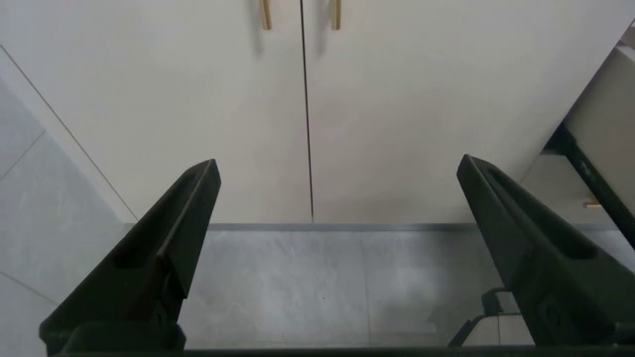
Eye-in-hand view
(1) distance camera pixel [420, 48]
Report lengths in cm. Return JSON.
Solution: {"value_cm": 39.2}
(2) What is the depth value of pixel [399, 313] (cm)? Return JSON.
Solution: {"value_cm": 66.5}
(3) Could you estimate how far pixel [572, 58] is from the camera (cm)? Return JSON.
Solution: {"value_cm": 40.1}
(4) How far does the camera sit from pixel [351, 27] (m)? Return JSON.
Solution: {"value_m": 0.374}
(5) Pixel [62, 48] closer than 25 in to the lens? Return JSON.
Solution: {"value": true}
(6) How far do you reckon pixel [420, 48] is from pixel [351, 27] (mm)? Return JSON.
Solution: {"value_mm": 88}
